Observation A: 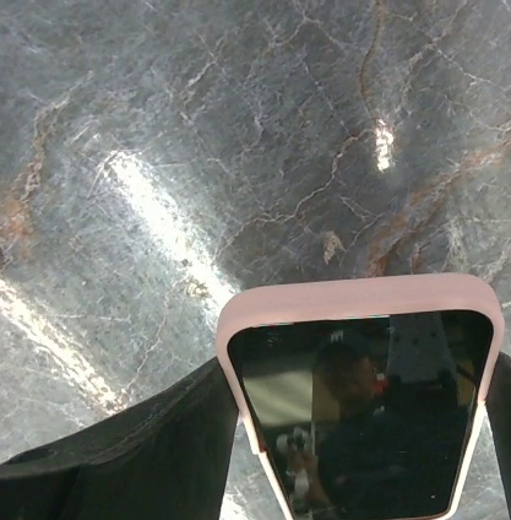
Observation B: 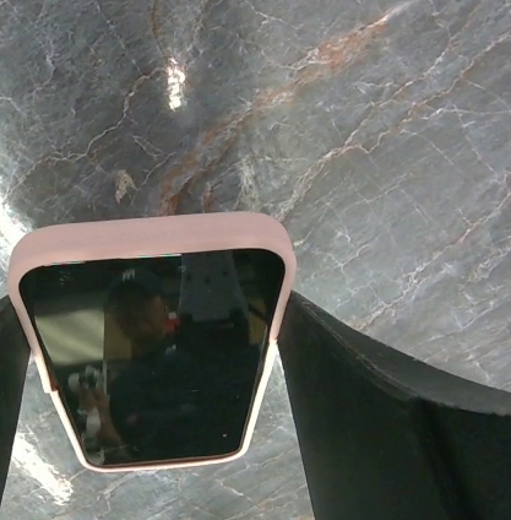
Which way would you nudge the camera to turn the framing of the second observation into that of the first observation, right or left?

Left

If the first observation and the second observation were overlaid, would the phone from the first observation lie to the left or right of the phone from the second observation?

Right

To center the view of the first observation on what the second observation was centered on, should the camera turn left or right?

Right

